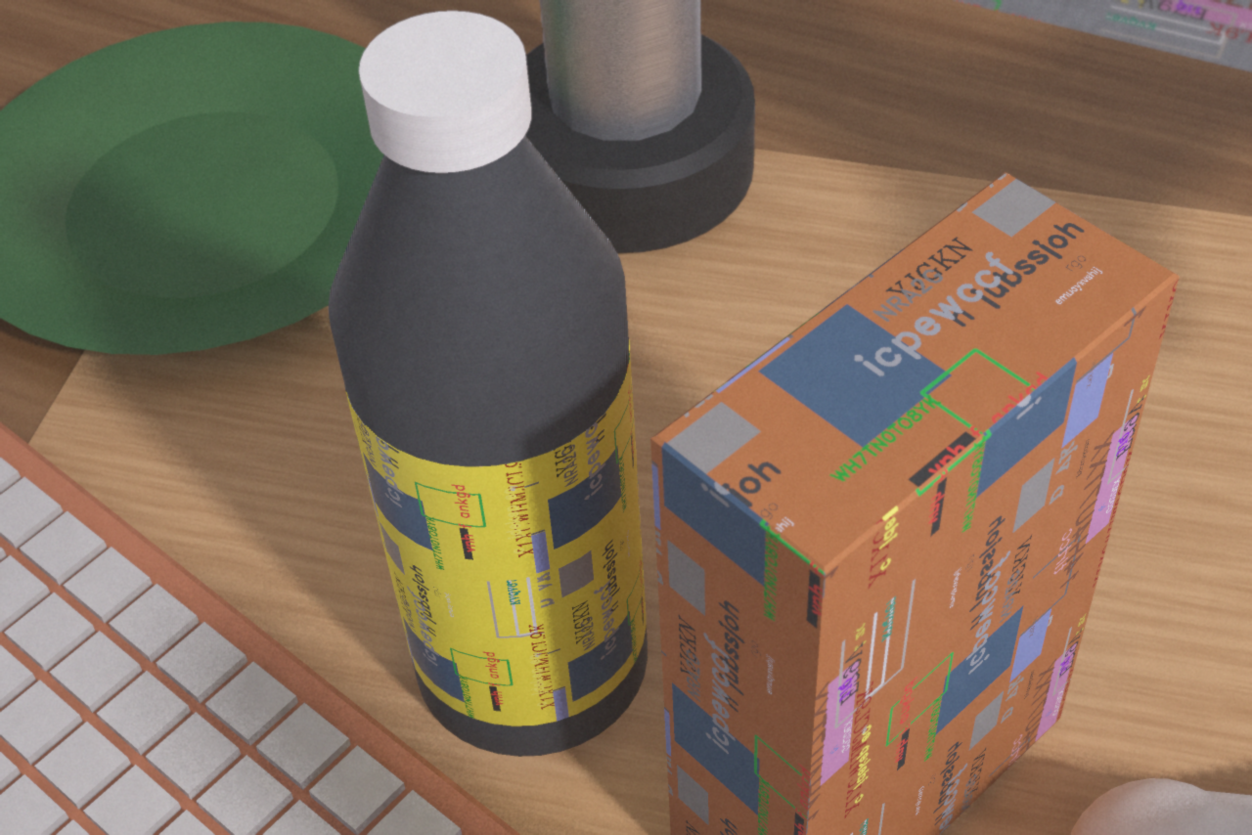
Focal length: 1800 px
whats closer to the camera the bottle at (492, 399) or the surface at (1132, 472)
bottle at (492, 399)
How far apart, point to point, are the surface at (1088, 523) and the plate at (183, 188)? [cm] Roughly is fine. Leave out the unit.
34
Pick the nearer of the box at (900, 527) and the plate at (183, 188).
box
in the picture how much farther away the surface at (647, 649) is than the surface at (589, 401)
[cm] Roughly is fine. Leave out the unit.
10
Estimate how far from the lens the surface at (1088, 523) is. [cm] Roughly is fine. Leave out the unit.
38
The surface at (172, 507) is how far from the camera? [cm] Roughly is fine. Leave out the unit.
51
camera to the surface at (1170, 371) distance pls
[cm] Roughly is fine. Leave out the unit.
53
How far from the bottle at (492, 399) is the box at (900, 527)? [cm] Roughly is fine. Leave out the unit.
9
